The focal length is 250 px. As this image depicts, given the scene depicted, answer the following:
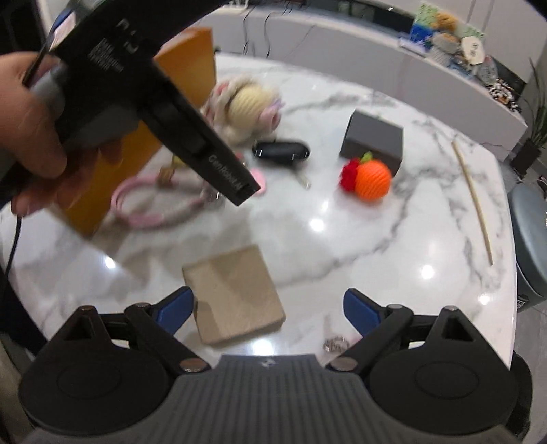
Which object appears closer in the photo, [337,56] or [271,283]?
[271,283]

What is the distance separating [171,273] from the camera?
0.221m

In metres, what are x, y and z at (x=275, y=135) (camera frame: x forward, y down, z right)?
(0.312, -0.120, 0.008)

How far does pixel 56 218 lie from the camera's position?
9.67 inches

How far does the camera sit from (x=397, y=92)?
107.5cm

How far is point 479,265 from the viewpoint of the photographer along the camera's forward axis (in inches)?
9.09

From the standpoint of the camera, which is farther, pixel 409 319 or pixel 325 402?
pixel 409 319

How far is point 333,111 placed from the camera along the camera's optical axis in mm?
352

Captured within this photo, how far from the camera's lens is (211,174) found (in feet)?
0.404

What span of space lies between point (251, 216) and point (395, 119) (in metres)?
0.299

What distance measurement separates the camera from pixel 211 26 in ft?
3.743

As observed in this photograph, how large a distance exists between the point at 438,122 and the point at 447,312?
455mm

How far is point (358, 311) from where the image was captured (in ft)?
0.367

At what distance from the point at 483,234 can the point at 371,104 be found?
0.276m

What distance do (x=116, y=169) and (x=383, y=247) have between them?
29.6 centimetres

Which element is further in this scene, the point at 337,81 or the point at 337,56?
the point at 337,56

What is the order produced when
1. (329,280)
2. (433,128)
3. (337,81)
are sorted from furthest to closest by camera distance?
(337,81) → (433,128) → (329,280)

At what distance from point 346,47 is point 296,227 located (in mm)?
1235

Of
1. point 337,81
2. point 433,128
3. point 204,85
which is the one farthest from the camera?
point 337,81

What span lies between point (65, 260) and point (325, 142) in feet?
1.143

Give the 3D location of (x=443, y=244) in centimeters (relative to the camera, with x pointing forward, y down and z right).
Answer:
(24.4, 1.7, 19.9)

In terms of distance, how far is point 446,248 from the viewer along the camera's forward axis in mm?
242

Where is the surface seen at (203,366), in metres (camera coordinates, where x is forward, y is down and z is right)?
(0.056, 0.034, -0.016)
